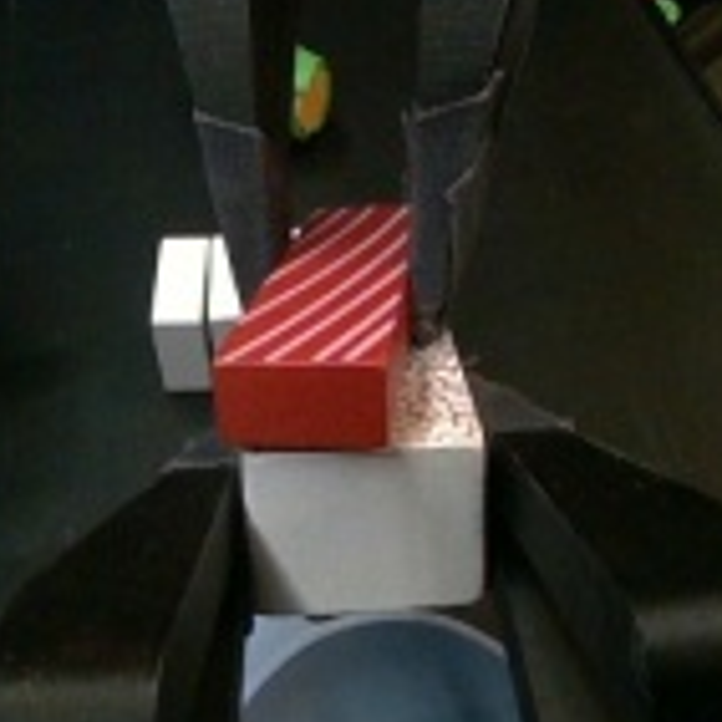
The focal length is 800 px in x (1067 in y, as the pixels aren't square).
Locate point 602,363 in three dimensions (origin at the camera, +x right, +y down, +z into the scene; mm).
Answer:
(113, 0, 377)

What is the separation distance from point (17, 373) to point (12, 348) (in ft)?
0.043

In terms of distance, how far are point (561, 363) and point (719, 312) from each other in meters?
0.084

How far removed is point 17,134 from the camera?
17.90 inches

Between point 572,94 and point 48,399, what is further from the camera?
point 572,94

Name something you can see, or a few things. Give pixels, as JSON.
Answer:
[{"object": "red striped salmon slice", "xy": [343, 338]}, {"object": "white rice block", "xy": [368, 536]}]

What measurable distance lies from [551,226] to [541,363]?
72 mm

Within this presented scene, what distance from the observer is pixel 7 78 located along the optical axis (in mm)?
481

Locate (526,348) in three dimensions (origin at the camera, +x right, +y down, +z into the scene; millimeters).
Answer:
(79, -5, 383)

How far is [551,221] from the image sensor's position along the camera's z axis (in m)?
0.424

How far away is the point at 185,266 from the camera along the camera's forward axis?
34.7 centimetres

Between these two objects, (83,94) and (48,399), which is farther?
(83,94)

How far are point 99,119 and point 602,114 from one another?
29.7 cm

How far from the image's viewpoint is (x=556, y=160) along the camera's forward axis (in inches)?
17.65

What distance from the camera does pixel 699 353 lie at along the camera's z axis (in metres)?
0.379

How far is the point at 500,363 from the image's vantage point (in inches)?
14.89

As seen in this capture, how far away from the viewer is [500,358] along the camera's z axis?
0.380 metres
